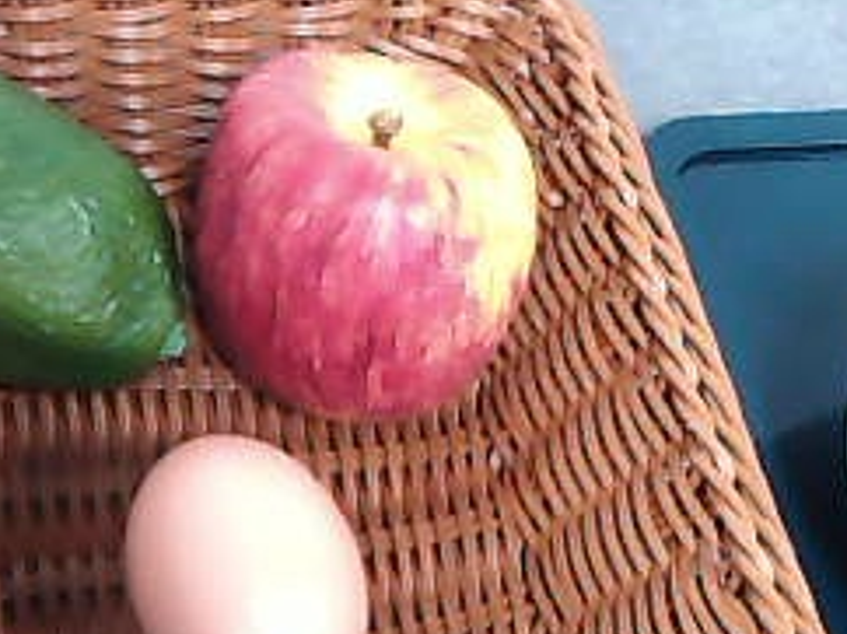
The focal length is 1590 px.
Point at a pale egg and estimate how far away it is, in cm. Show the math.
Location: (250, 590)
Edges: (127, 581), (365, 581)
Span in the image = 365 − 127 = 238 px
Physical span ≈ 4.5 cm
Distance from the camera = focal length × physical span ÷ span in the image = 1590 × 4.5 ÷ 238 = 30.1 cm
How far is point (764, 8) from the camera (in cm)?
48.6
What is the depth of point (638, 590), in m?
0.33
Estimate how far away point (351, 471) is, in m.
0.35
